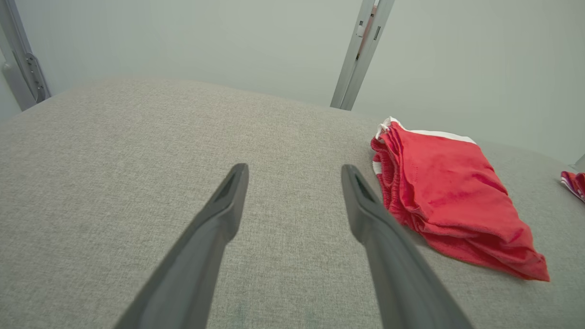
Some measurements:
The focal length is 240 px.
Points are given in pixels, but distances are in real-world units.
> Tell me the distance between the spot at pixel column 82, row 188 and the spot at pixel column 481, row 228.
35.5 cm
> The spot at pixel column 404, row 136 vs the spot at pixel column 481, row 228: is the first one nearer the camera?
no
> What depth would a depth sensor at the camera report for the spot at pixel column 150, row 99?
33.6 cm
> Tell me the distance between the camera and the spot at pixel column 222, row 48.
67.3 cm
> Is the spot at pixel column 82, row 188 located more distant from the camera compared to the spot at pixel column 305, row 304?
yes
